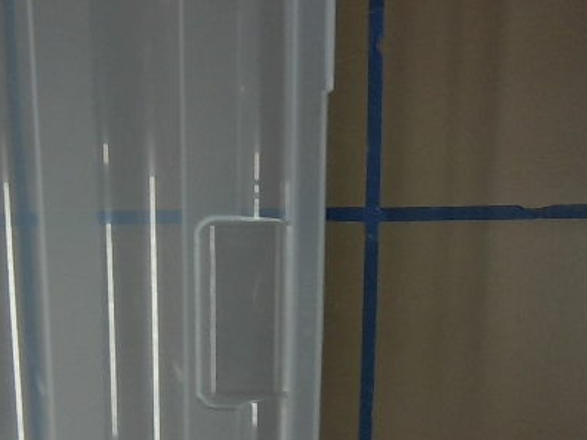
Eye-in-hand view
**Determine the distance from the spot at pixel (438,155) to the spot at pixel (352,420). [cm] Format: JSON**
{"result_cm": 20.0}

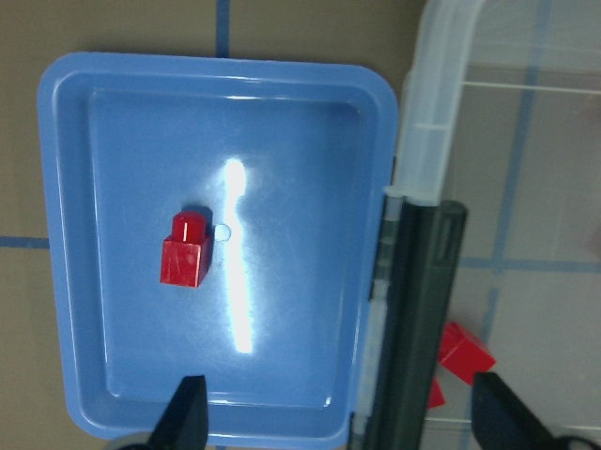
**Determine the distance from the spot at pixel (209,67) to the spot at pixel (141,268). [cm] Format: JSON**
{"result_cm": 18.3}

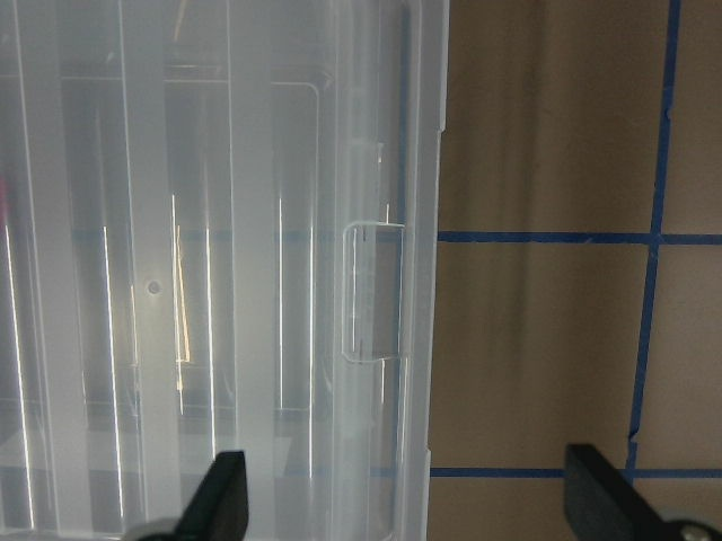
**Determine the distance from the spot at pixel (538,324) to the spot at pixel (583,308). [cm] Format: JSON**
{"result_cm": 4.5}

